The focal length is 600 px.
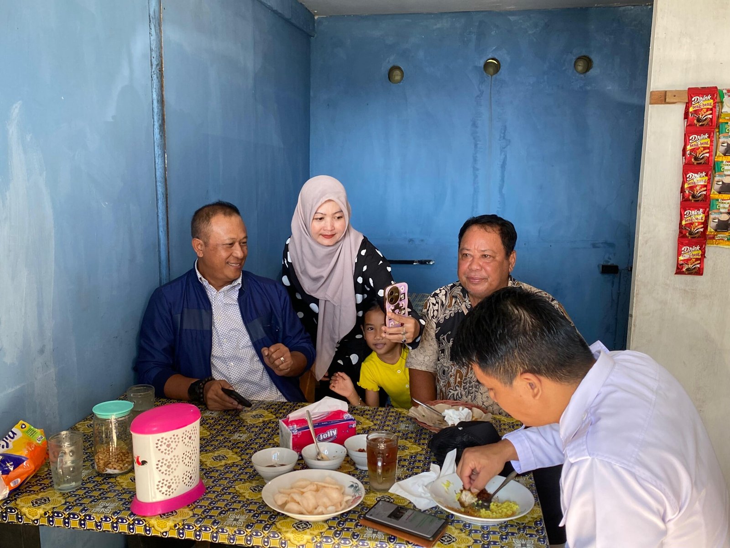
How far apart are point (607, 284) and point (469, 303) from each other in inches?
99.1

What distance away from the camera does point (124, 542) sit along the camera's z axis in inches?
96.3

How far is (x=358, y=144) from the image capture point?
15.6 ft

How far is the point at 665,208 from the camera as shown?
2.97 meters

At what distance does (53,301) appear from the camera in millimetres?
1933

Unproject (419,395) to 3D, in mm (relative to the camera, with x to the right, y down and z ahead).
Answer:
(217, 485, 2416)

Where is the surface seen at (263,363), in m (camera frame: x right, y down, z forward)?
(-0.42, 0.37, 2.50)

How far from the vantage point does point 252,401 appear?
2.16m

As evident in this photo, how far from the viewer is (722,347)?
295cm

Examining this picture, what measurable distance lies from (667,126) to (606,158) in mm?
1551

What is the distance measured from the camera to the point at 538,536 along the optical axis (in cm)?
136

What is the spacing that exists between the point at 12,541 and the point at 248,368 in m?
1.09

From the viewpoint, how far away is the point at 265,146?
150 inches

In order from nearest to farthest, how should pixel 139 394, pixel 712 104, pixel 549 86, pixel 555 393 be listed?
pixel 555 393
pixel 139 394
pixel 712 104
pixel 549 86

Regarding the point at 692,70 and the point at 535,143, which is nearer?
the point at 692,70

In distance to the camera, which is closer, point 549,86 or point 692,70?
point 692,70

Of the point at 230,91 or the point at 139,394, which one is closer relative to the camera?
the point at 139,394

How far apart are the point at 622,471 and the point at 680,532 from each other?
193 mm

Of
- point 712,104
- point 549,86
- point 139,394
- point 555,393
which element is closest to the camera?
point 555,393

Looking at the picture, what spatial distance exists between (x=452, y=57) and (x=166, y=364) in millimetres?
3259

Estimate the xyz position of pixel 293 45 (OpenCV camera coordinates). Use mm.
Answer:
(-510, -1619, 4277)

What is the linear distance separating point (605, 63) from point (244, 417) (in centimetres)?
373

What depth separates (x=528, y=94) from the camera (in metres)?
4.46
